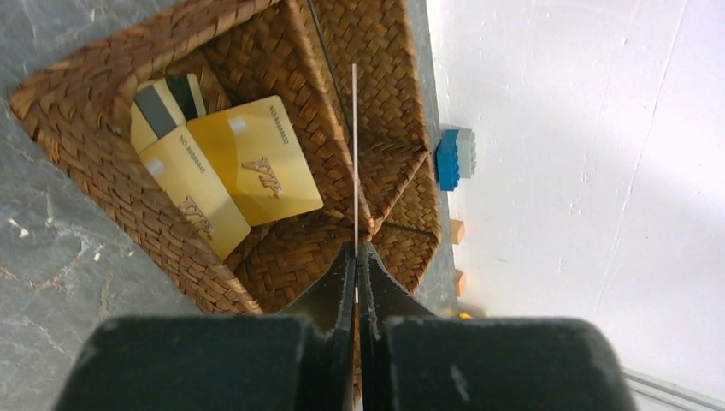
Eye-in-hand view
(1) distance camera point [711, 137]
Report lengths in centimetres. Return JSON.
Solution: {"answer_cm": 38.0}
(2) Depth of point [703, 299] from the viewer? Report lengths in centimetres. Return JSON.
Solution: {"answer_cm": 50.3}
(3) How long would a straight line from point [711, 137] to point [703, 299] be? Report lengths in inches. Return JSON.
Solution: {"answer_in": 10.1}
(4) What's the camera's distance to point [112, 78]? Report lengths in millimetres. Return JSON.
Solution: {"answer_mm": 114}
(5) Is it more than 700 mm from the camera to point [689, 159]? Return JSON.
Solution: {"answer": false}
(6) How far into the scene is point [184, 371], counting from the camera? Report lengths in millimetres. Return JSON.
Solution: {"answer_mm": 31}
